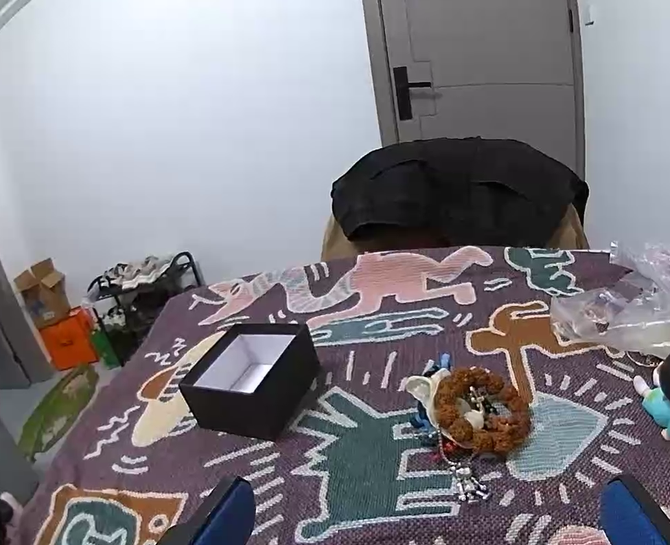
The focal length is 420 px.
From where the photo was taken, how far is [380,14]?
1537mm

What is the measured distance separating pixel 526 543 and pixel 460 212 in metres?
0.655

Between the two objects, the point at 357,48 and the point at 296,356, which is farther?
the point at 357,48

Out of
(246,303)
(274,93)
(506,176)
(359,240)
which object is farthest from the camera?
(274,93)

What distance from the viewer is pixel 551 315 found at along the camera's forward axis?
41.8 centimetres

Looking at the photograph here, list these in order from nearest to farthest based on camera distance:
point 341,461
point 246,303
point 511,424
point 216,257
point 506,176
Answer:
point 511,424
point 341,461
point 246,303
point 506,176
point 216,257

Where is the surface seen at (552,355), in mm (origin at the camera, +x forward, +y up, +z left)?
(394, -82, -227)

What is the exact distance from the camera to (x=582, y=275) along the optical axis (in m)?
0.527

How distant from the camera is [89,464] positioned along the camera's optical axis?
406mm

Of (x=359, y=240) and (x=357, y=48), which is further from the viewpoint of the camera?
(x=357, y=48)

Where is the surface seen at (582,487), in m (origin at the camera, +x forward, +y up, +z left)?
(0.245, -0.156, -0.181)

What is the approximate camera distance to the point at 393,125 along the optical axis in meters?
1.732

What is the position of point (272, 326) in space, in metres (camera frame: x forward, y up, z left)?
(0.470, -0.059, 0.070)

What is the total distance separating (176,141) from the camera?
1.889 metres

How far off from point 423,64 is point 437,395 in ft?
5.351

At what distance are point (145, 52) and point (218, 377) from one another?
6.337 feet

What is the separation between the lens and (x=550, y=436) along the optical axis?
0.985ft

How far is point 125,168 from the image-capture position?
1969mm

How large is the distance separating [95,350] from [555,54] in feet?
9.454

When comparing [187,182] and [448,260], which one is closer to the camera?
[448,260]

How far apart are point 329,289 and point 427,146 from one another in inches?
16.08

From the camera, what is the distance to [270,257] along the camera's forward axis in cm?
207.9

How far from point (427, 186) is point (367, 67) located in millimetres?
1103
